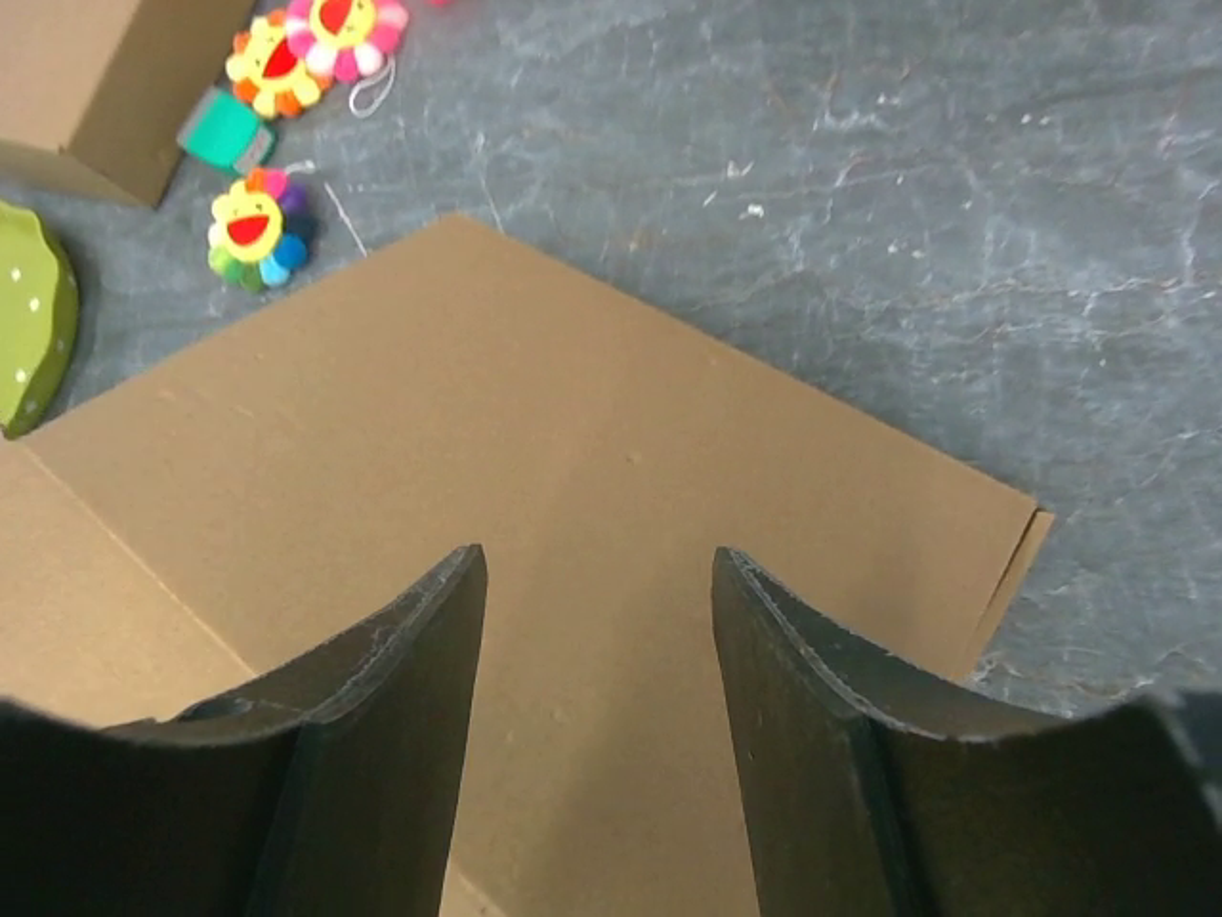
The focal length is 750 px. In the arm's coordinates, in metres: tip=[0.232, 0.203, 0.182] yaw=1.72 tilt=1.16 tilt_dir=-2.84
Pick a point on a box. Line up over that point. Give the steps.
Box: pixel (461, 390)
Spot straight below the gripper: (674, 593)
Error right in the picture ~ -0.074 m
Error up in the picture ~ 0.071 m
Picture right, in the arm's axes = (cos(yaw), sin(yaw)) = (cos(1.72), sin(1.72)) = (-0.149, 0.989)
Picture up, in the arm's axes = (-sin(yaw), cos(yaw)) = (-0.989, -0.149)
Move = error right * picture right + error up * picture up = -0.074 * (-0.149, 0.989) + 0.071 * (-0.989, -0.149) = (-0.059, -0.084) m
New position = tip + move = (0.232, 0.203) + (-0.059, -0.084) = (0.173, 0.119) m
Distance to move = sqrt((-0.059)**2 + (-0.084)**2) = 0.103 m
Lined up before the move (within 0.02 m)? 0.103 >= 0.02, so no
